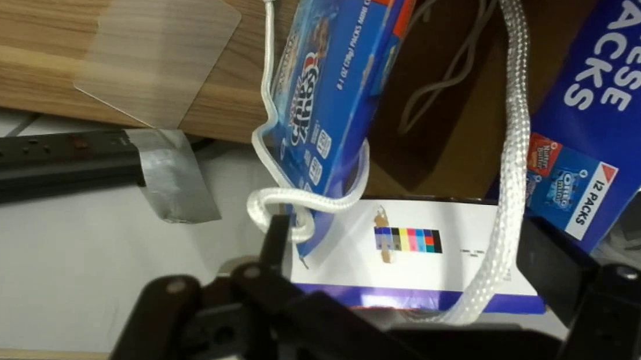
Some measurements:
The surface at (352, 315) appears at a camera distance of 9.1 cm.
The surface at (238, 105) appears at a camera distance of 39.7 cm.
The surface at (295, 174) appears at a camera distance of 22.5 cm.
The surface at (415, 156) appears at a camera distance of 42.9 cm.
The surface at (191, 221) appears at a camera distance of 33.8 cm.
The surface at (395, 202) appears at a camera distance of 26.5 cm.
The surface at (352, 315) and the surface at (415, 156) are 35.4 cm apart.
Relative to the camera, the surface at (8, 51) sits at a depth of 35.0 cm.
